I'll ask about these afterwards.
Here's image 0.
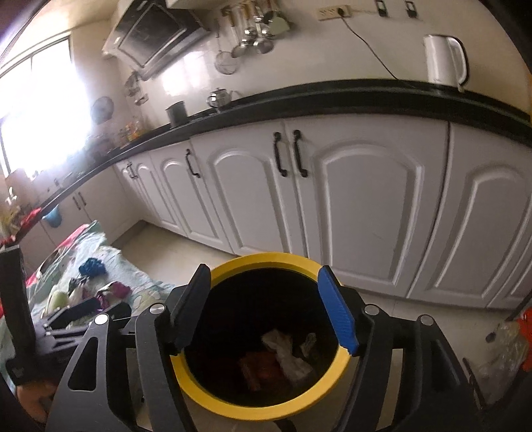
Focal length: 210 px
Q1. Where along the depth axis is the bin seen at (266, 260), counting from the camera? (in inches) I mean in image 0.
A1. About 13.7 in.

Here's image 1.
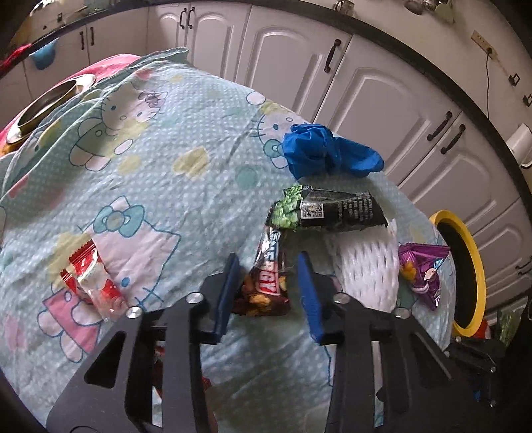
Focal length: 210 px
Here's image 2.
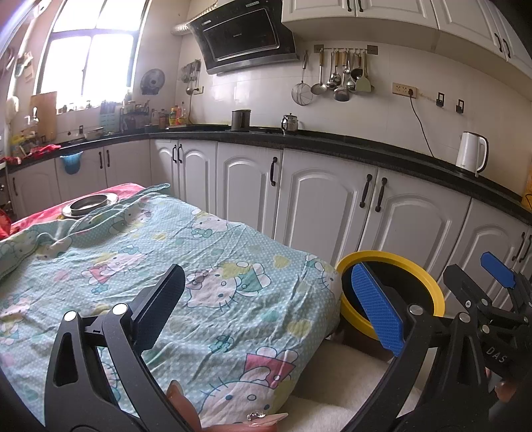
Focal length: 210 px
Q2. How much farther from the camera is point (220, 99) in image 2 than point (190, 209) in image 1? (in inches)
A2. 58.3 in.

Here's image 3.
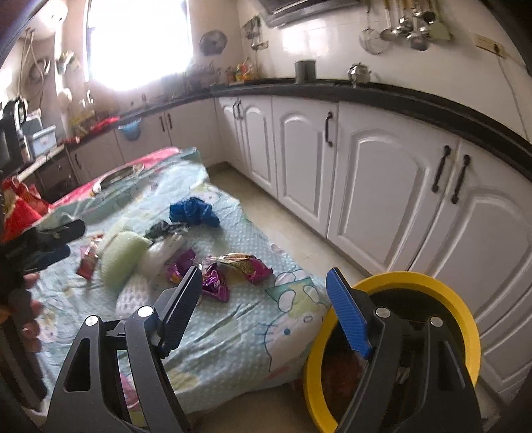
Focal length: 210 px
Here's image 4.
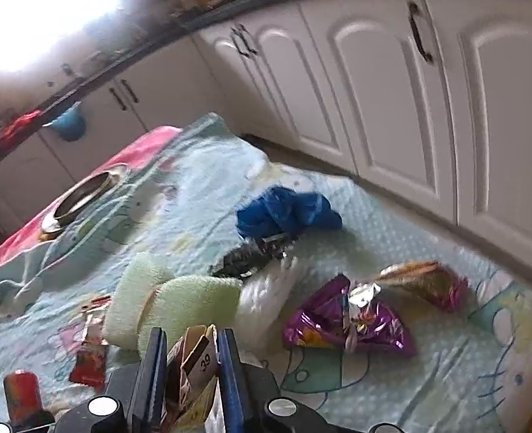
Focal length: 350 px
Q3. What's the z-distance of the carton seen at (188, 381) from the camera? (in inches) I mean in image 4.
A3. About 3.8 in.

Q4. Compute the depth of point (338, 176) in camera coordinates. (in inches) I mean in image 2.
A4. About 28.8 in.

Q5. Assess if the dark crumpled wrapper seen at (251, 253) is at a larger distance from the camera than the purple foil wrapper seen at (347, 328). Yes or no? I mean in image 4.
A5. Yes.

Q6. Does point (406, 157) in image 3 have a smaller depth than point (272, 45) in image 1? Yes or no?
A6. Yes.

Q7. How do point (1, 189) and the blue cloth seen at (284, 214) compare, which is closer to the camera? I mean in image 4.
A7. The blue cloth seen at (284, 214).

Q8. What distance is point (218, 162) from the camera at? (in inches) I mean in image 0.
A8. About 26.7 in.

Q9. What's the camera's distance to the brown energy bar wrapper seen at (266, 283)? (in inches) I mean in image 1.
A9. About 4.4 in.

